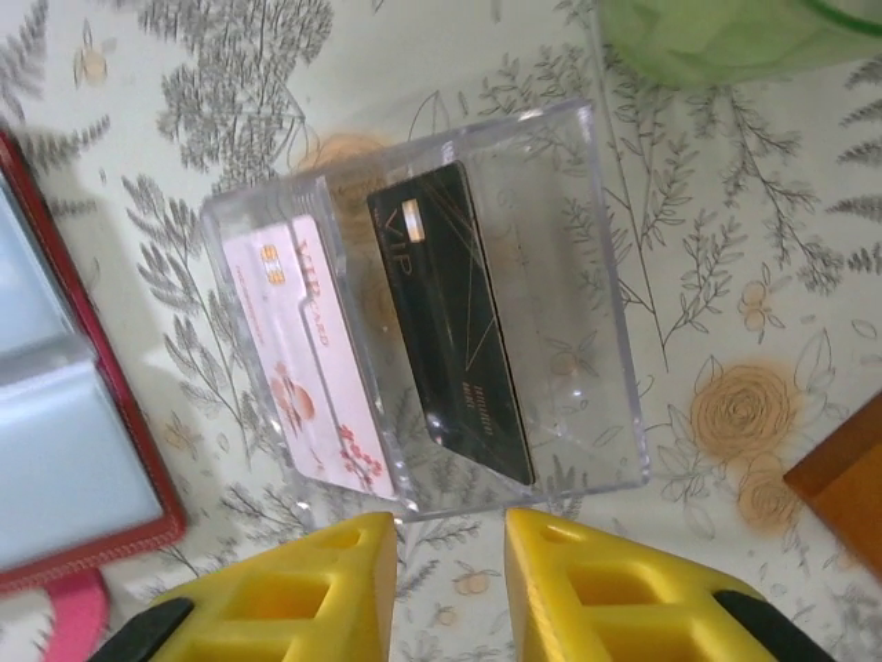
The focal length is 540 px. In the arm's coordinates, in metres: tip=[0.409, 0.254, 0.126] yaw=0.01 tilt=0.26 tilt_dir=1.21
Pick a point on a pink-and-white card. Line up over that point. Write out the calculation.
Pink-and-white card: pixel (310, 352)
Going straight down, the gripper lands at: (425, 399)
Offset right in the image ≈ -0.034 m
Offset up in the image ≈ 0.015 m
Image right, in the arm's axes = (cos(yaw), sin(yaw)) = (cos(0.01), sin(0.01)) = (1.000, 0.010)
Image up, in the arm's axes = (-sin(yaw), cos(yaw)) = (-0.010, 1.000)
Move = offset right · image right + offset up · image up = -0.034 · (1.000, 0.010) + 0.015 · (-0.010, 1.000) = (-0.034, 0.015) m
New position = tip + move = (0.409, 0.254) + (-0.034, 0.015) = (0.375, 0.269) m
Length of the move = √((-0.034)² + 0.015²) = 0.037 m
Lined up before the move (within 0.02 m)? 0.037 ≥ 0.02, so no
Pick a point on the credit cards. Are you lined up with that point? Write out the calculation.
Credit cards: pixel (444, 324)
Going straight down, the gripper lands at: (425, 399)
Offset right in the image ≈ 0.005 m
Offset up in the image ≈ 0.025 m
Image right, in the arm's axes = (cos(yaw), sin(yaw)) = (cos(0.01), sin(0.01)) = (1.000, 0.010)
Image up, in the arm's axes = (-sin(yaw), cos(yaw)) = (-0.010, 1.000)
Move = offset right · image right + offset up · image up = 0.005 · (1.000, 0.010) + 0.025 · (-0.010, 1.000) = (0.005, 0.025) m
New position = tip + move = (0.409, 0.254) + (0.005, 0.025) = (0.414, 0.279) m
Length of the move = √(0.005² + 0.025²) = 0.025 m
Lined up (within 0.02 m)? 0.025 ≥ 0.02, so no
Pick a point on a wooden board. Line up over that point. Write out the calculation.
Wooden board: pixel (841, 483)
Going straight down, the gripper lands at: (425, 399)
Offset right in the image ≈ 0.161 m
Offset up in the image ≈ -0.049 m
Image right, in the arm's axes = (cos(yaw), sin(yaw)) = (cos(0.01), sin(0.01)) = (1.000, 0.010)
Image up, in the arm's axes = (-sin(yaw), cos(yaw)) = (-0.010, 1.000)
Move = offset right · image right + offset up · image up = 0.161 · (1.000, 0.010) + (-0.049) · (-0.010, 1.000) = (0.161, -0.047) m
New position = tip + move = (0.409, 0.254) + (0.161, -0.047) = (0.570, 0.207) m
Length of the move = √(0.161² + (-0.047)²) = 0.168 m
Lined up before the move (within 0.02 m)? 0.168 ≥ 0.02, so no
